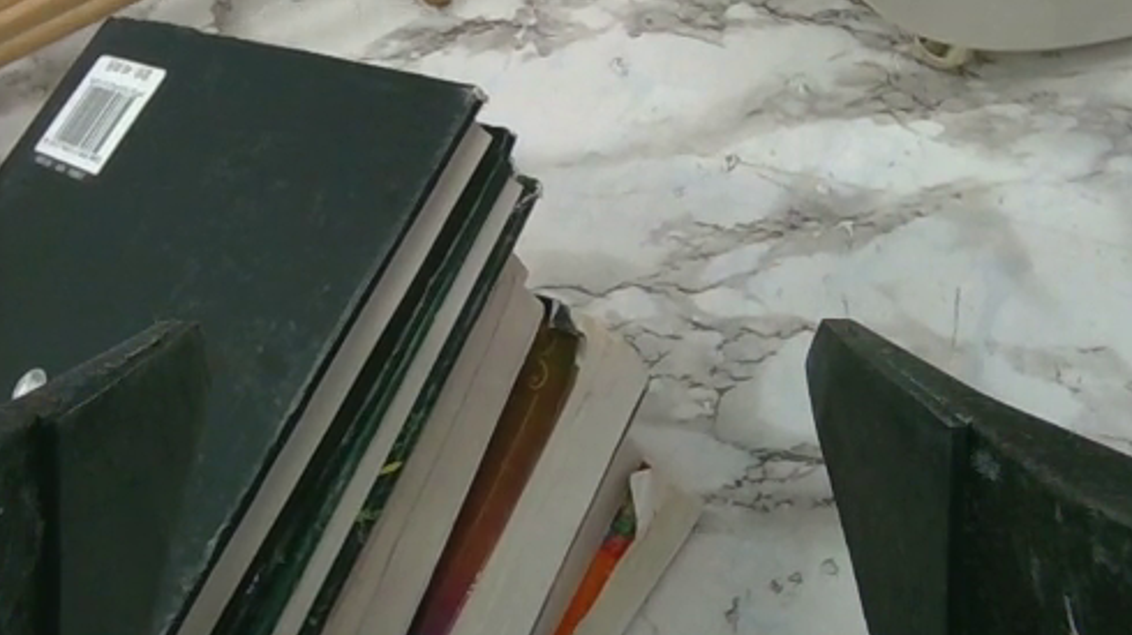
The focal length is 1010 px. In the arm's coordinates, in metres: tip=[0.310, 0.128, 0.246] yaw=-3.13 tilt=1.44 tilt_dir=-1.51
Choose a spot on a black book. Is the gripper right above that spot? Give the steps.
Black book: at (236, 183)
Spot straight below the gripper: (790, 607)
Error right in the image ≈ -0.072 m
Error up in the image ≈ 0.057 m
Image right, in the arm's axes = (cos(yaw), sin(yaw)) = (cos(-3.13), sin(-3.13)) = (-1.000, -0.012)
Image up, in the arm's axes = (-sin(yaw), cos(yaw)) = (0.012, -1.000)
Move = error right × image right + error up × image up = -0.072 × (-1.000, -0.012) + 0.057 × (0.012, -1.000) = (0.073, -0.056) m
Target = tip + move = (0.310, 0.128) + (0.073, -0.056) = (0.383, 0.072) m
Distance to move = √(0.073² + (-0.056)²) = 0.092 m
Lined up (within 0.02 m)? 0.092 ≥ 0.02, so no
